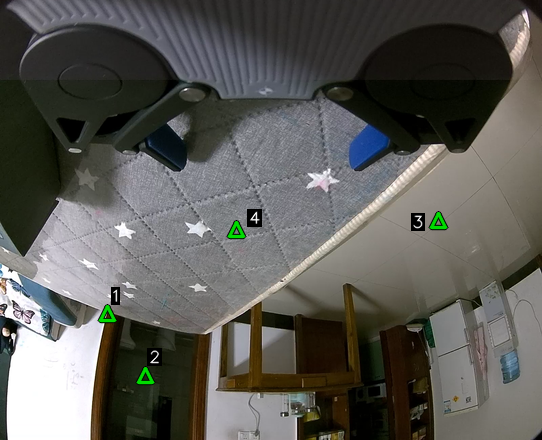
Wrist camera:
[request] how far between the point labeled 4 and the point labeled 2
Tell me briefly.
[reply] About 346 centimetres, straight-line.
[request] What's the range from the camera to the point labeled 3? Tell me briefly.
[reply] Looks like 116 centimetres.
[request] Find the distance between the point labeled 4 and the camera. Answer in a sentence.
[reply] It's about 21 centimetres away.
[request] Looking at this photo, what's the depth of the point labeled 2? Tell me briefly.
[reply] Roughly 259 centimetres.
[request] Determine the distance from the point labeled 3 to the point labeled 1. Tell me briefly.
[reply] About 232 centimetres.
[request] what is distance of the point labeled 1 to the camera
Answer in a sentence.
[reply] It's roughly 157 centimetres from the lens.
